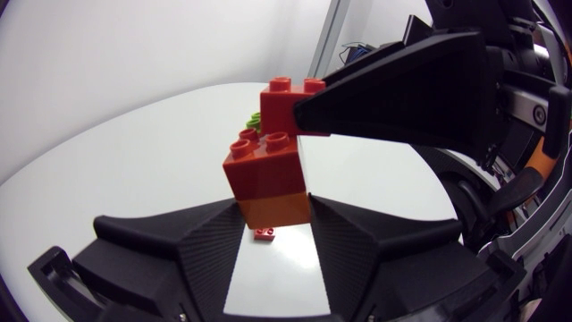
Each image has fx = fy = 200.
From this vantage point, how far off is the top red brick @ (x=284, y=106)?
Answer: Roughly 0.085m.
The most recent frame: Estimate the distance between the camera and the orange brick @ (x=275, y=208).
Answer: Roughly 0.093m.
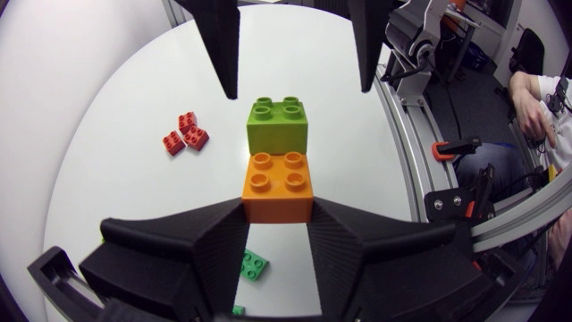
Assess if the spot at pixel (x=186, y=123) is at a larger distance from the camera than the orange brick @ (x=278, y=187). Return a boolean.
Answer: True
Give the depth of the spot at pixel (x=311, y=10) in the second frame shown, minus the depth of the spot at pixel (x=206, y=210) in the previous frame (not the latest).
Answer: 0.544m.
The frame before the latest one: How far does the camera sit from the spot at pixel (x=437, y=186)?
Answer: Roughly 0.515m.
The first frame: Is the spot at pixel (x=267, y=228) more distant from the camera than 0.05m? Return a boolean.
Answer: True
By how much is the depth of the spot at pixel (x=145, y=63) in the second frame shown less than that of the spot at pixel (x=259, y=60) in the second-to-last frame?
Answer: 0.295m.
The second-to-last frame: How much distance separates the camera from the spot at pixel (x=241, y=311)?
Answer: Roughly 0.203m.
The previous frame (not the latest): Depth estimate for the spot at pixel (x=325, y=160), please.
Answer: Roughly 0.496m.
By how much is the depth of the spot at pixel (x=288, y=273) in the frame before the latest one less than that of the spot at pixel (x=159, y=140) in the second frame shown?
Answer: 0.084m.
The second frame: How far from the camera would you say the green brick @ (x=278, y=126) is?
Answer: Roughly 0.103m.
